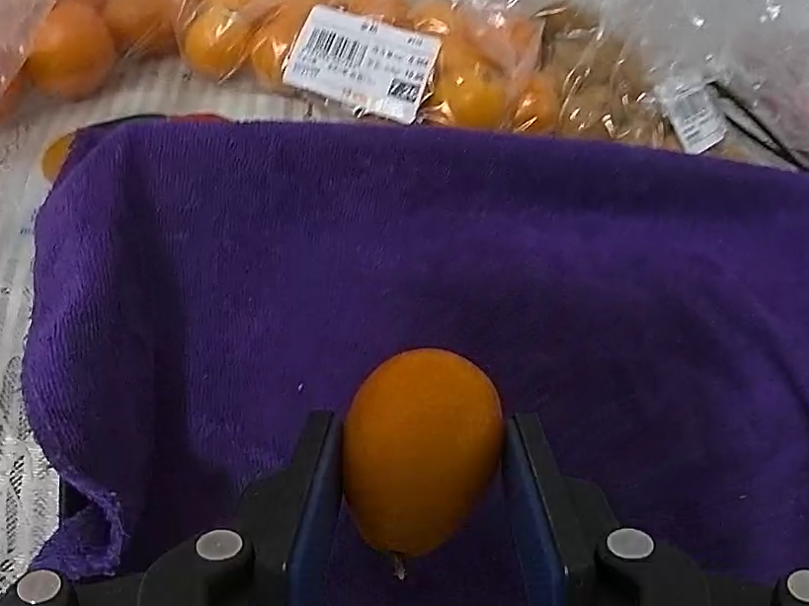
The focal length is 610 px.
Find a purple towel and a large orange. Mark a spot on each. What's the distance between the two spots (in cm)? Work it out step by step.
Purple towel: at (703, 328), depth ≈ 21.7 cm
Large orange: at (423, 425), depth ≈ 10.6 cm
Offset across the image ≈ 10.9 cm
Depth offset = 21.7 − 10.6 = 11.1 cm
Distance = √(offset across the image² + depth offset²) = √(10.9² + 11.1²) = 15.6 cm
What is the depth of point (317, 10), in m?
0.233
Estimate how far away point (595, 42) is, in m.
0.265
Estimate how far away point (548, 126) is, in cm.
25.1
